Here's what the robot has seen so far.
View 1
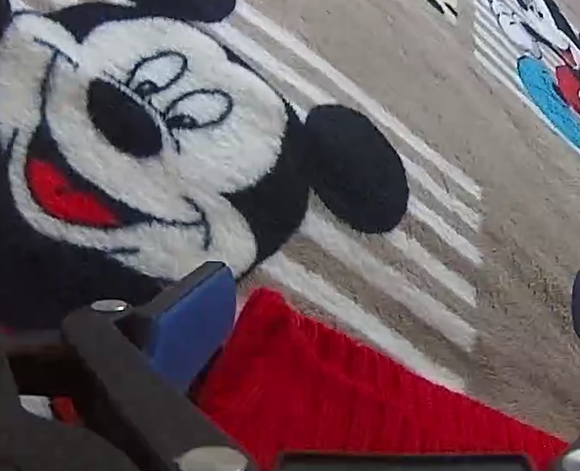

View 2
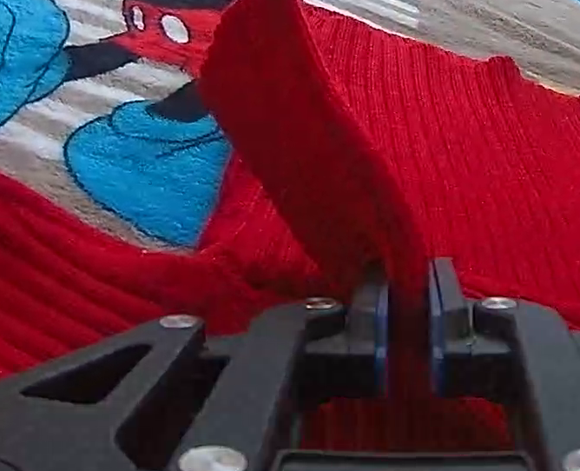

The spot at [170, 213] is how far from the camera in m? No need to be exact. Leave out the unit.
0.23

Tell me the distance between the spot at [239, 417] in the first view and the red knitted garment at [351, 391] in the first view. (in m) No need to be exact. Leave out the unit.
0.04

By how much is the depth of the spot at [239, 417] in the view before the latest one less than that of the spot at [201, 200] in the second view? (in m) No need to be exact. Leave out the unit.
0.08

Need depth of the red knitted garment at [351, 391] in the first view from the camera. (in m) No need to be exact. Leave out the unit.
0.19

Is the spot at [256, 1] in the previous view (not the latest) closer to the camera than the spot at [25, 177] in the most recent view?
no

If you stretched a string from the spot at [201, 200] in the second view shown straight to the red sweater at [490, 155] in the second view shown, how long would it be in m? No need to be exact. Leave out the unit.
0.14

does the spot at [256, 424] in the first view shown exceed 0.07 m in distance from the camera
yes

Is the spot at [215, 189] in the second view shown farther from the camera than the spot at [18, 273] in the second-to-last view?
yes

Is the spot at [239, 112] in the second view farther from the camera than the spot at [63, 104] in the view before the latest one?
no

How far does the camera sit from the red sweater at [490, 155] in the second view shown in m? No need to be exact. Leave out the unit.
0.30

